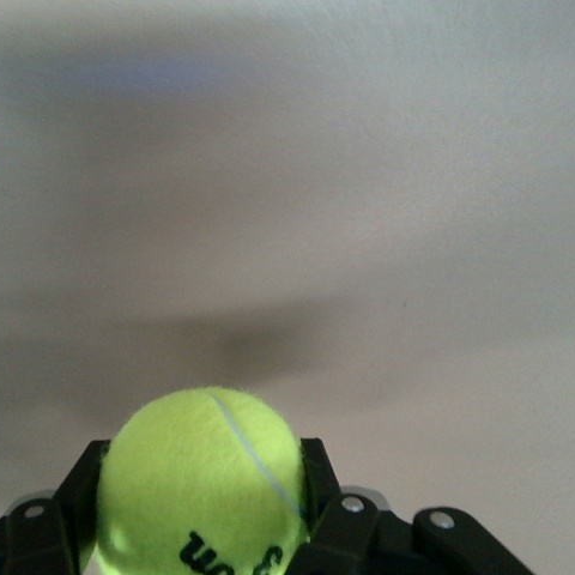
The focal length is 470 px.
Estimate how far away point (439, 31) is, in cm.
14.5
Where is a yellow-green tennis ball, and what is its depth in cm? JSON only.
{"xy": [200, 488], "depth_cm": 11.4}
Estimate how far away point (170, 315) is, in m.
0.20
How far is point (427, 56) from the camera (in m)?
0.15
